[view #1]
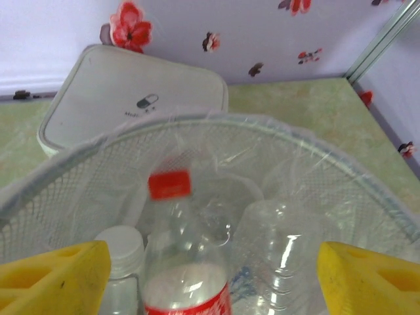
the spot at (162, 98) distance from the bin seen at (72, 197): 29.8 cm
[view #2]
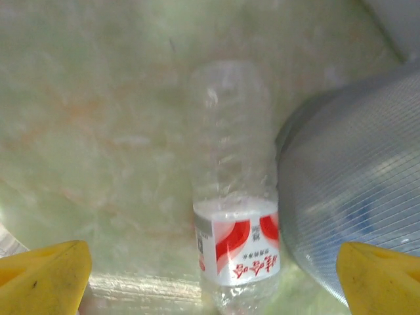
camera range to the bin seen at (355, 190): 16.0 cm
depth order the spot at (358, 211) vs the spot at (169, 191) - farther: the spot at (169, 191)
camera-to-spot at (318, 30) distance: 26.9 cm
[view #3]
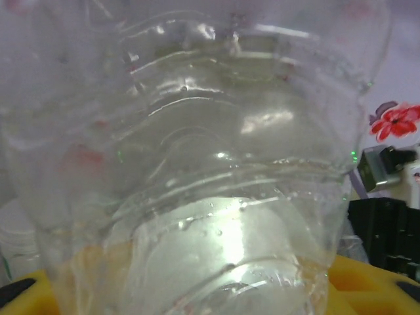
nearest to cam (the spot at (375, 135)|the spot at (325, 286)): the spot at (325, 286)
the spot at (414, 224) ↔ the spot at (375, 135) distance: 49.2 cm
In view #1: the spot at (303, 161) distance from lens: 18.5 cm
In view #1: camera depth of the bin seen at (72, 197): 14.4 cm
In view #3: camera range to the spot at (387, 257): 19.3 cm
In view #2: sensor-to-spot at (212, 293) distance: 19.1 cm
